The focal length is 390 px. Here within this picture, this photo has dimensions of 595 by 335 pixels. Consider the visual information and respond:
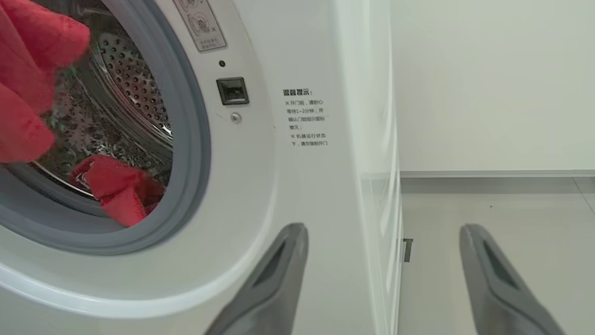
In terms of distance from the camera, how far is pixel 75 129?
1.712 feet

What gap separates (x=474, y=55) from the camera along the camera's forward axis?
803 mm

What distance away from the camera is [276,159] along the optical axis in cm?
32.9

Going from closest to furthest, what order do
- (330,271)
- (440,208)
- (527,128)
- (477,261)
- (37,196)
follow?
(477,261), (330,271), (37,196), (527,128), (440,208)

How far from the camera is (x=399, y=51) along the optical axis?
33.22 inches

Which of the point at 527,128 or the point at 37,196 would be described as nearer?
the point at 37,196

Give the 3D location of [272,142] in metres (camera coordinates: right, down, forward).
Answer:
(-0.019, -0.020, 0.325)

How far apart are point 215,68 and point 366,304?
25.2cm

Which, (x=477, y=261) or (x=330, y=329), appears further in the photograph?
(x=330, y=329)

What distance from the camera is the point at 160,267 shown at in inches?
17.37

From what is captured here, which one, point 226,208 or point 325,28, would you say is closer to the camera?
point 325,28

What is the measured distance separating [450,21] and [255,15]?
2.084 ft

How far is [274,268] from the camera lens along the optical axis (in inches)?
3.84

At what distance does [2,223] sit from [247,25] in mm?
365

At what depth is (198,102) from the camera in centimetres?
34.5

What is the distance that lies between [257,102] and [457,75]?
639 millimetres

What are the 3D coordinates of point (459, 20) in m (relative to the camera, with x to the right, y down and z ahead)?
(0.320, -0.295, 0.785)

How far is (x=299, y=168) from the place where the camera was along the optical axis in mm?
326

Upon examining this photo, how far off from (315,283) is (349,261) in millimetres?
46

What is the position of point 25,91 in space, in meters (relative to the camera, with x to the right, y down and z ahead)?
(-0.175, -0.047, 0.293)

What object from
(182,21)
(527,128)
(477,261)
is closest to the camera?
(477,261)

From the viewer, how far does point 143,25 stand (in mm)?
322

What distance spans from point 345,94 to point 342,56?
2.6 centimetres
